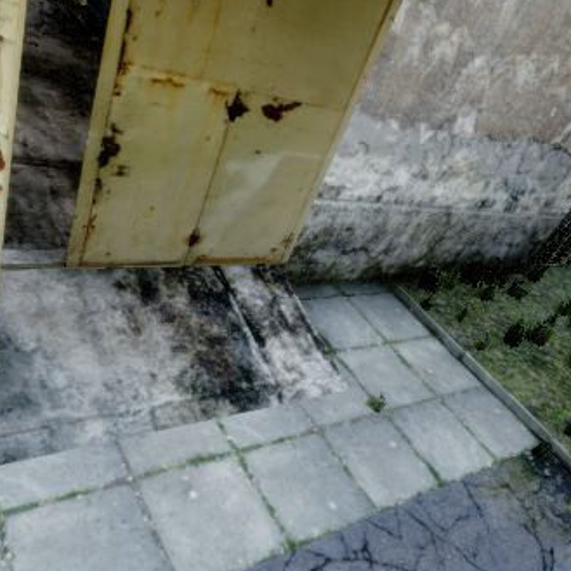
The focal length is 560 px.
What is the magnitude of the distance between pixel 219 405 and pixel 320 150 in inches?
121

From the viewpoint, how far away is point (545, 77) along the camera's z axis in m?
7.81

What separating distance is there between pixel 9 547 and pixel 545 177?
9.30 m

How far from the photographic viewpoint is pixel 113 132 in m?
4.94

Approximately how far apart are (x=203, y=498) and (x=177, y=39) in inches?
151

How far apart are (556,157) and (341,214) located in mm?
4329

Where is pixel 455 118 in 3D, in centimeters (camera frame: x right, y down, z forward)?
(218, -213, 735)

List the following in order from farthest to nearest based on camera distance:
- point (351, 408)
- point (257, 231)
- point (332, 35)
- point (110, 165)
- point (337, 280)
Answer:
point (337, 280) > point (257, 231) > point (351, 408) > point (332, 35) > point (110, 165)

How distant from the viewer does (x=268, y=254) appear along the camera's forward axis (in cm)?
702

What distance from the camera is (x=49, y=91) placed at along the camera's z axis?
360 inches

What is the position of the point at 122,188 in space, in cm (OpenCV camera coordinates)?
(-157, -92, 533)

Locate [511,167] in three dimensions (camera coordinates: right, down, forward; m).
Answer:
(3.47, -1.79, 8.78)

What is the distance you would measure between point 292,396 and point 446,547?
6.67 ft

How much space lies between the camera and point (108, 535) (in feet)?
12.8

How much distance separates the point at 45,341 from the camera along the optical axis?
16.1 feet

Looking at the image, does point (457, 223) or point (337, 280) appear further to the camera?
point (457, 223)

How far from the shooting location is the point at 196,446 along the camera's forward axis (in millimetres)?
4856

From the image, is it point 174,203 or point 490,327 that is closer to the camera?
point 174,203

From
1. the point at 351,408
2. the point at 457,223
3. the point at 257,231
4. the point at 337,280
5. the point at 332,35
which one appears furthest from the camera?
the point at 457,223

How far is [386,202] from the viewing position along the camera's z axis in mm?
7674

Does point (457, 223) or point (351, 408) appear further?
point (457, 223)

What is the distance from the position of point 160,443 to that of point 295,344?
2.17 meters

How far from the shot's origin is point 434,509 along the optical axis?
17.4 ft
